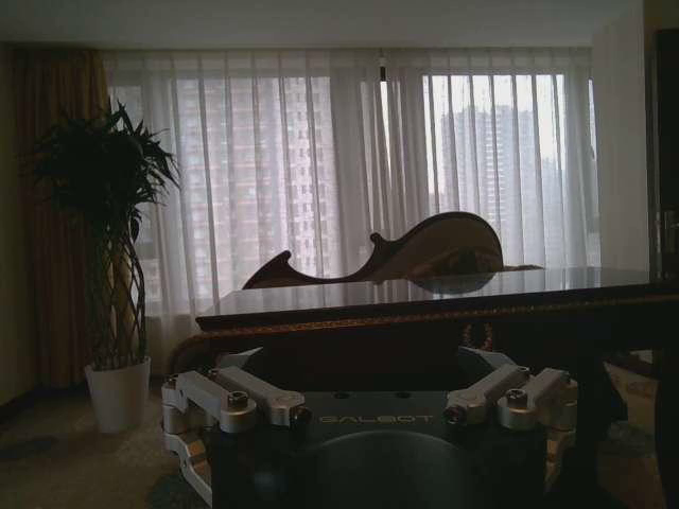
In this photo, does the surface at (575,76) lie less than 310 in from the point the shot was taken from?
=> Yes
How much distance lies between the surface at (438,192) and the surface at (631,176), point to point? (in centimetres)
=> 122.9 cm
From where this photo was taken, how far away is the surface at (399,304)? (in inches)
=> 34.0 in
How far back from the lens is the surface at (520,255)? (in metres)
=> 3.277 m
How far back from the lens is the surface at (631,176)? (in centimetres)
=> 250.1 cm
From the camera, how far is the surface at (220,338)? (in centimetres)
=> 83.9 cm
